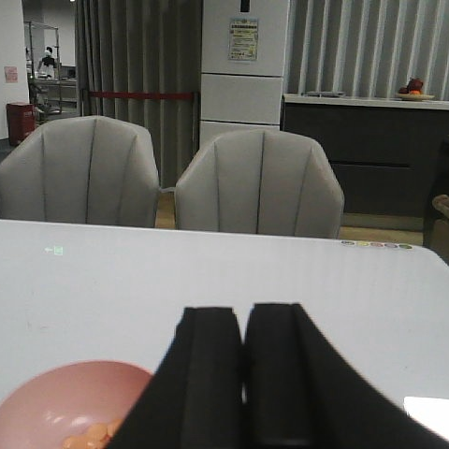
For a straight-on approach to the bowl at <73, 397>, shift the end effector 14.0 centimetres to the left and 21.4 centimetres down.
The bowl at <73, 397> lies ahead of the gripper tips, along the gripper axis, by 21.7 centimetres.
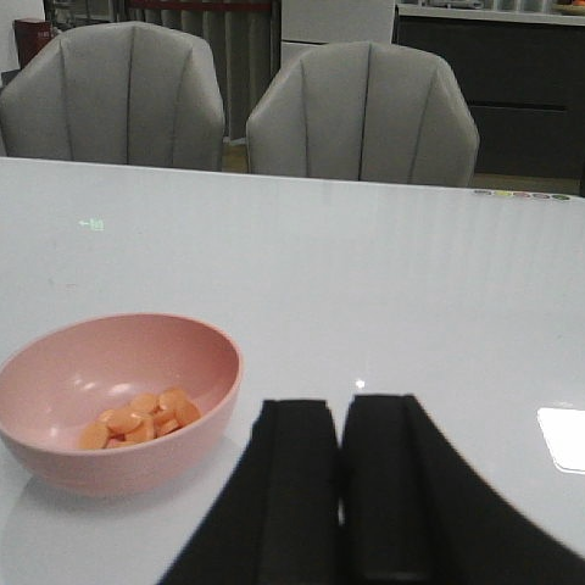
The bowl at <87, 368> lies ahead of the gripper tips, along the gripper axis, by 23.0 centimetres.
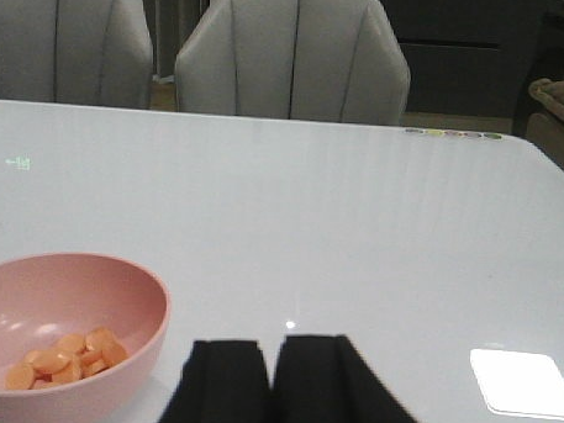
The bowl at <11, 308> lies ahead of the gripper tips, along the gripper axis, by 22.8 centimetres.
